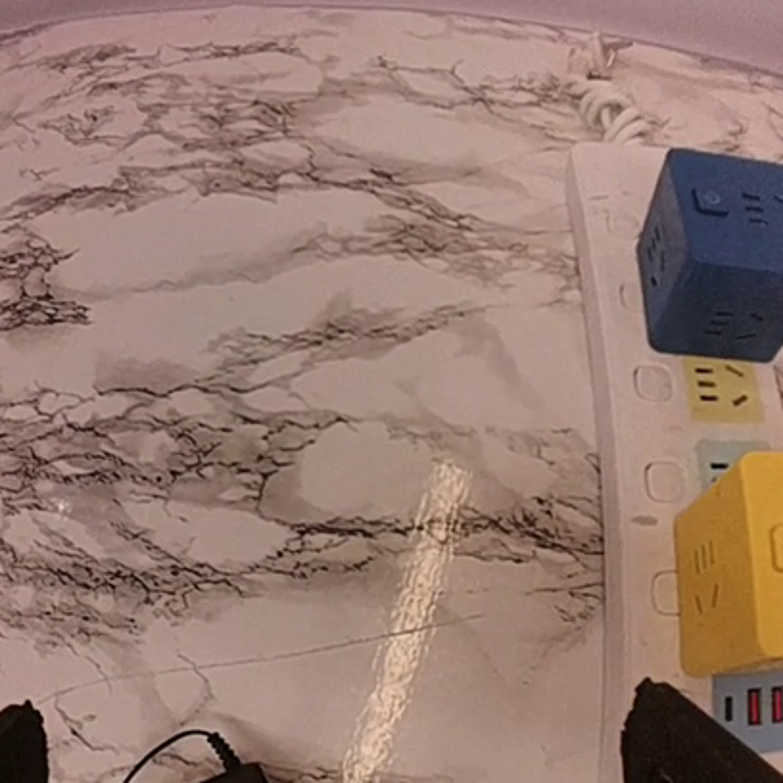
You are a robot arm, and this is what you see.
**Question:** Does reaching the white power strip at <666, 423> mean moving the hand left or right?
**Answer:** right

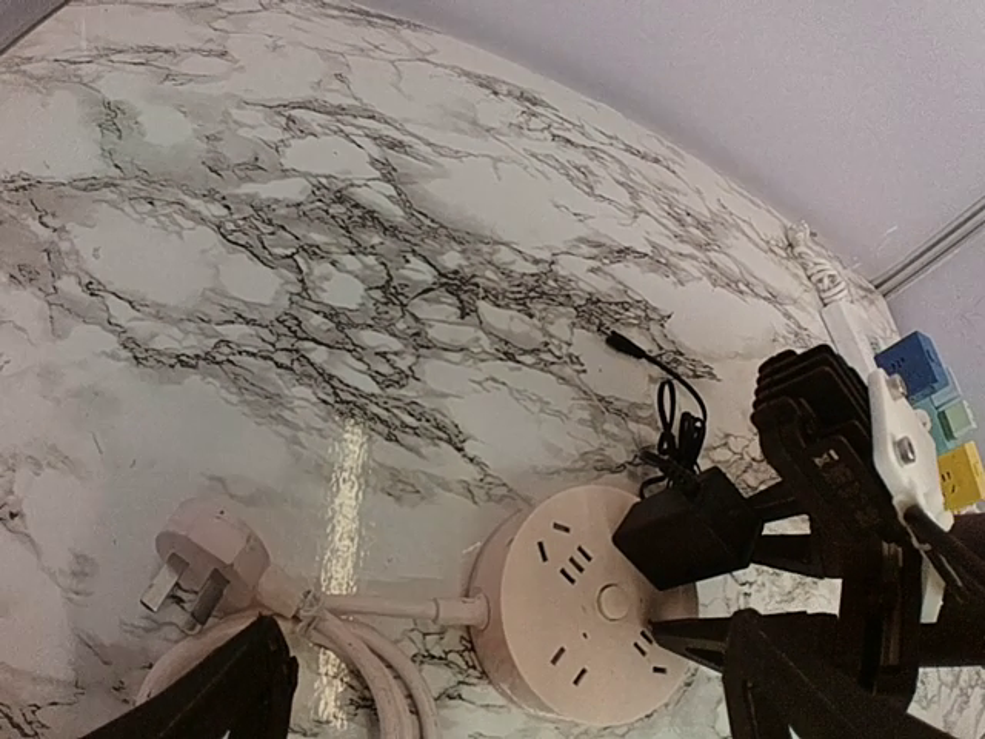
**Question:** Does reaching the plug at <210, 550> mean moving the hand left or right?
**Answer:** left

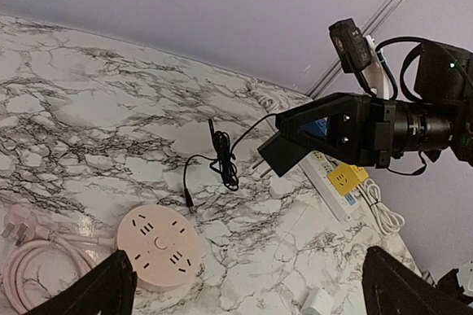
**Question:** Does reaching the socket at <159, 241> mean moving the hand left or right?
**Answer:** left

